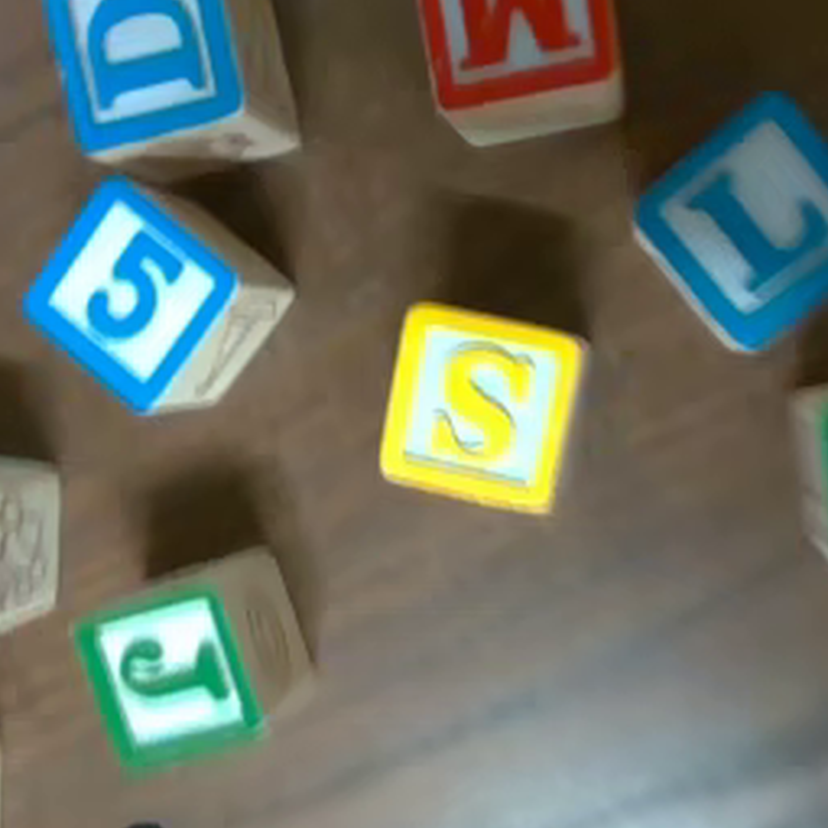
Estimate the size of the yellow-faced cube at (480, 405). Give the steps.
Real size ≈ 3.1 cm
Endpoints: (461, 499), (499, 318)
Size in pixels = √((499 - 461)² + (499 - 318)²) = 185 px
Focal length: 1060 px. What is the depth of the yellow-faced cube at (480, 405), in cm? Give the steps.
Depth = focal length × real size / size in pixels = 1060 × 3.1 / 185 = 17.8 cm
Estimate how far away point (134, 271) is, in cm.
18.1
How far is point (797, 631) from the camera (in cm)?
20.8
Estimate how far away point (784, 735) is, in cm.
21.1
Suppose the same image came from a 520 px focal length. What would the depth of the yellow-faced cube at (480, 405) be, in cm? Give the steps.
Depth = focal length × real size / size in pixels = 520 × 3.1 / 185 = 8.7 cm
